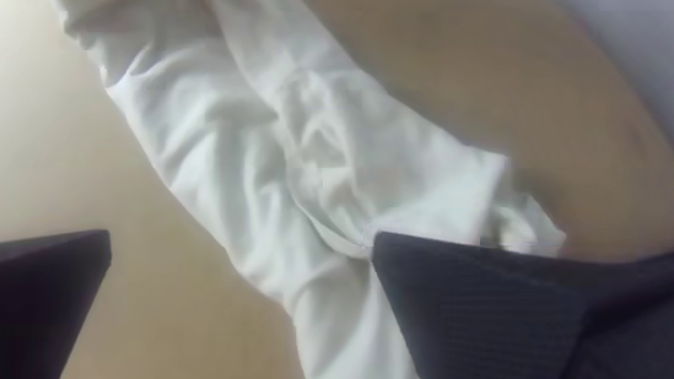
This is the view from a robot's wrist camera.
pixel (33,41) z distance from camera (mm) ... 242
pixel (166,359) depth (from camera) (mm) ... 230
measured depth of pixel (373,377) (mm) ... 192
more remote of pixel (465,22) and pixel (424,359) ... pixel (465,22)
